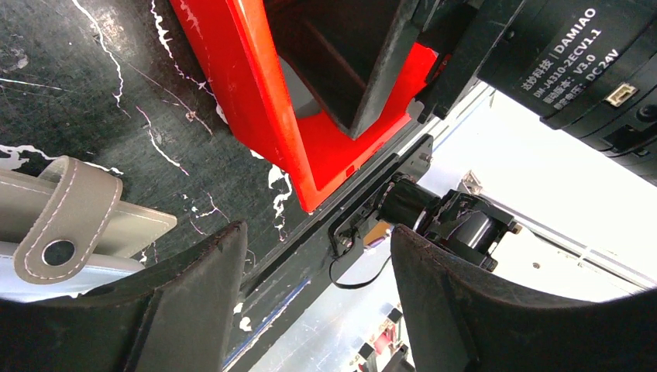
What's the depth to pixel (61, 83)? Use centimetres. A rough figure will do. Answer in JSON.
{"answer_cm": 14}

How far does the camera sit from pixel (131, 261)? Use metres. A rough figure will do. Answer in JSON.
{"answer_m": 0.16}

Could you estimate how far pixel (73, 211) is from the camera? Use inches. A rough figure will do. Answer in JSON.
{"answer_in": 5}

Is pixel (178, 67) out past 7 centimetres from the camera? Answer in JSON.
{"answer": true}

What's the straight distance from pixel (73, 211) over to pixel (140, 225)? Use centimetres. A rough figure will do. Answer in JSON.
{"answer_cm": 5}

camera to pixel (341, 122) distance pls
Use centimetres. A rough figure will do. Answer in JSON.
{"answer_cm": 14}

